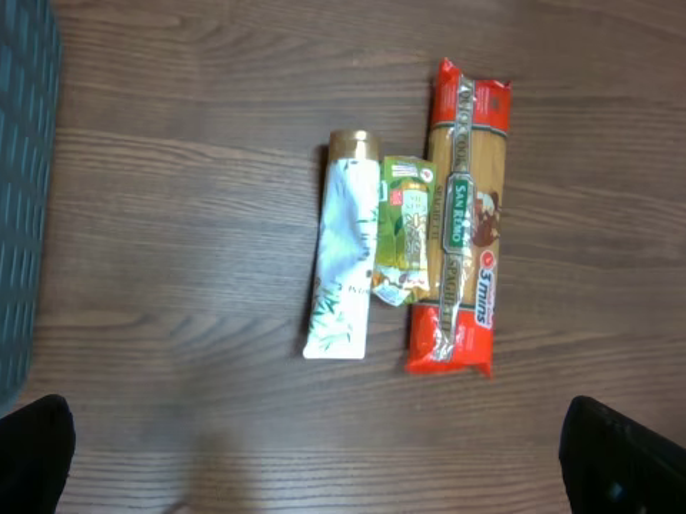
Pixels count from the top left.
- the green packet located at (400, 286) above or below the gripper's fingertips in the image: Above.
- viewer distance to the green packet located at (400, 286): 428 mm.
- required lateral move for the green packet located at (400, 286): Right.
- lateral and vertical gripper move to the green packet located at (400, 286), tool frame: Right 84 mm; down 139 mm.
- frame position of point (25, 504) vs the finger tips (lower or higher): Lower.
